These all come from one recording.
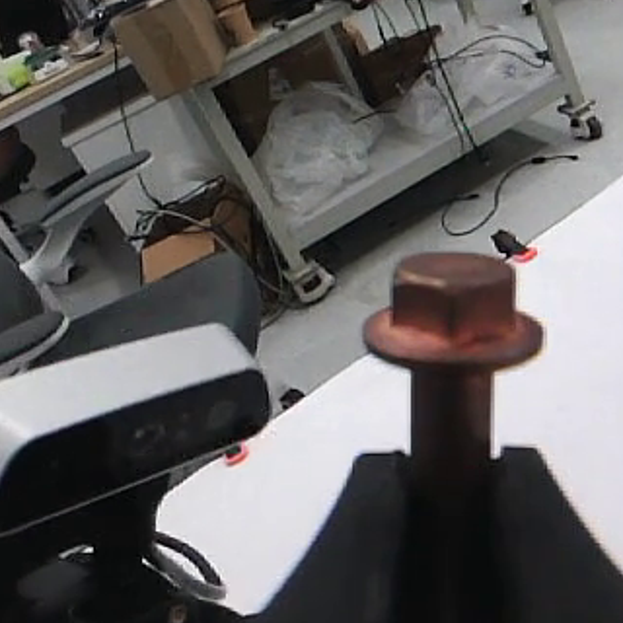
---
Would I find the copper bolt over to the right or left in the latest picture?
right

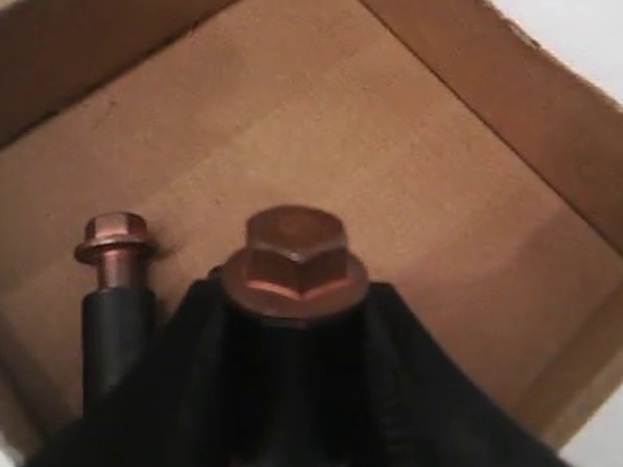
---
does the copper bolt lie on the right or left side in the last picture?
left

